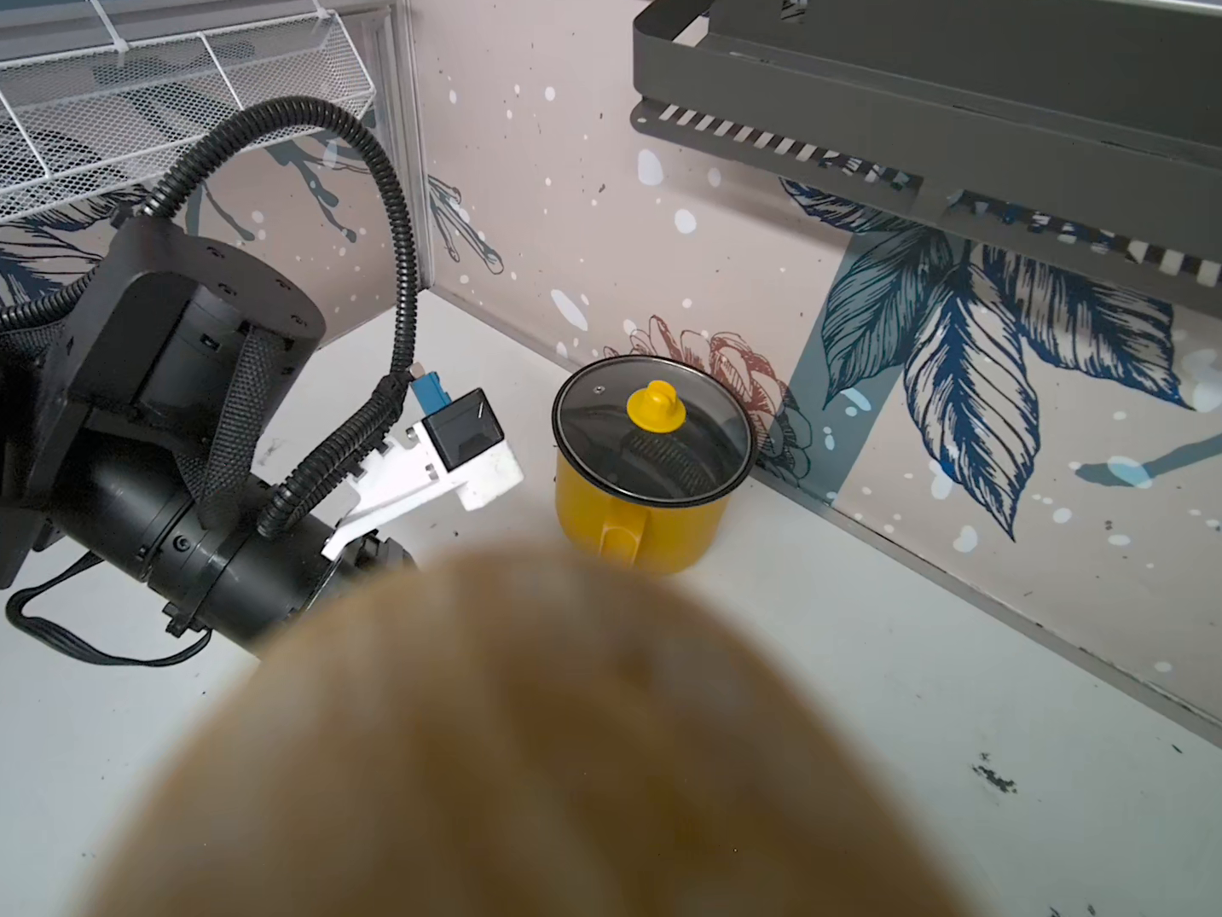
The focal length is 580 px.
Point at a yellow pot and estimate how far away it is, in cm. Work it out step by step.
Position in the image: (654, 432)
Endpoints: (555, 436), (735, 487)
Span in pixels = √((735 - 555)² + (487 - 436)²) = 187 px
True span ≈ 14.8 cm
Distance from the camera = focal length × true span / span in pixels = 580 × 14.8 / 187 = 45.9 cm
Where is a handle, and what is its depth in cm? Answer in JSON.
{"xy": [626, 518], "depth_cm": 43.6}
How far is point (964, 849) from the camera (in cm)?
40.1
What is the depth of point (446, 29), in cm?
65.0
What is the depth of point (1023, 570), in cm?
53.1
